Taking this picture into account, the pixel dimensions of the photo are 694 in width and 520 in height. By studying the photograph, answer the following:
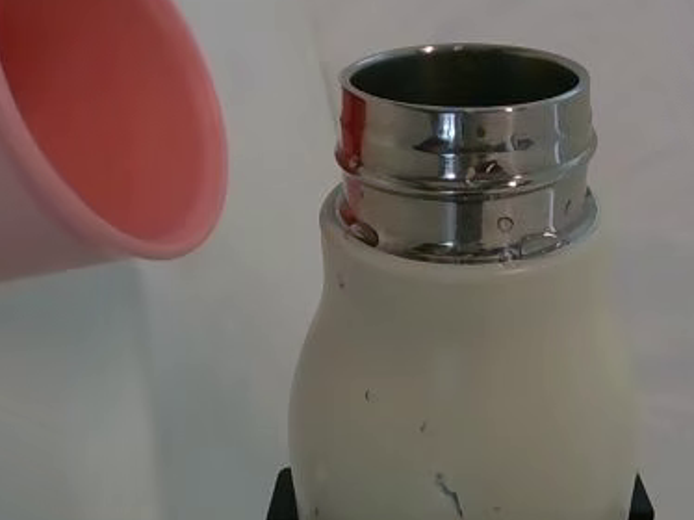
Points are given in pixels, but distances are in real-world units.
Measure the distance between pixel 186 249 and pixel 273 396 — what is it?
7.85 inches

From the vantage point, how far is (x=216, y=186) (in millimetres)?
162

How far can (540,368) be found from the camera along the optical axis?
0.374 feet

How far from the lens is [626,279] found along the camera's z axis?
0.418 metres

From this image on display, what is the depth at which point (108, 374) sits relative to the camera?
0.241 m

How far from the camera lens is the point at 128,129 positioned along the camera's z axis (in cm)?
16.9

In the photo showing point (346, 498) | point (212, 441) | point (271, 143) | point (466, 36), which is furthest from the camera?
point (466, 36)

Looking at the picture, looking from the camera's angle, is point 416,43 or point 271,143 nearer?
point 271,143

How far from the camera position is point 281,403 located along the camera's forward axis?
339 millimetres

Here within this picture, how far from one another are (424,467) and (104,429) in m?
0.143

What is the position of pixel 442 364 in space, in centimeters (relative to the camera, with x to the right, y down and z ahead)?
(1.5, 1.6, 11.4)

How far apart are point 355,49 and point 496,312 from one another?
405mm

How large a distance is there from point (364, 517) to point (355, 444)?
0.014m

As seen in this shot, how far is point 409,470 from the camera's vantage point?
0.121m

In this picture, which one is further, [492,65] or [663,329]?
[663,329]

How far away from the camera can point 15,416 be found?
0.669 feet

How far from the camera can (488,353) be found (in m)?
0.112

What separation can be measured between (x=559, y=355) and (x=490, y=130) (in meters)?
0.038

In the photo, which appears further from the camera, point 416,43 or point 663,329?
point 416,43

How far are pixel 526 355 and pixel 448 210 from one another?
27 mm

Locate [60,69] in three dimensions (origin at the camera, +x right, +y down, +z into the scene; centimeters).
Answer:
(-6.2, -4.2, 16.7)

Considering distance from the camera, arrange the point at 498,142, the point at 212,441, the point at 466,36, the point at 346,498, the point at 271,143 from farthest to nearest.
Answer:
the point at 466,36
the point at 271,143
the point at 212,441
the point at 346,498
the point at 498,142

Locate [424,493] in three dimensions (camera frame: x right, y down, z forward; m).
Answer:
(0.013, 0.039, 0.121)
